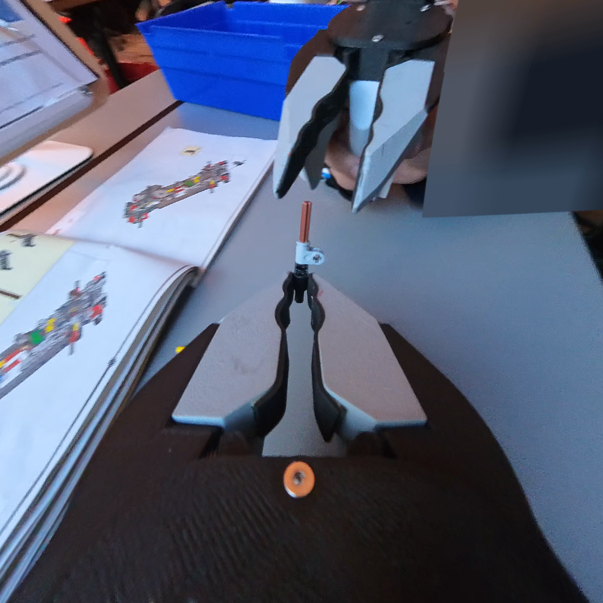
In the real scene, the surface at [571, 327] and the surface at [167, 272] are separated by 31.3cm, point to point.
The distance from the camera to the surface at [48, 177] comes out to 34.1cm.
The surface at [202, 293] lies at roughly 22.6cm from the camera.
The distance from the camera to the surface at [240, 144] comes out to 37.1cm.
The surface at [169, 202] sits 29.6cm from the camera.
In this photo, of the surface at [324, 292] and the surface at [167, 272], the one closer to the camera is the surface at [324, 292].
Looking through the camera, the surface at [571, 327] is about 19.2cm away.
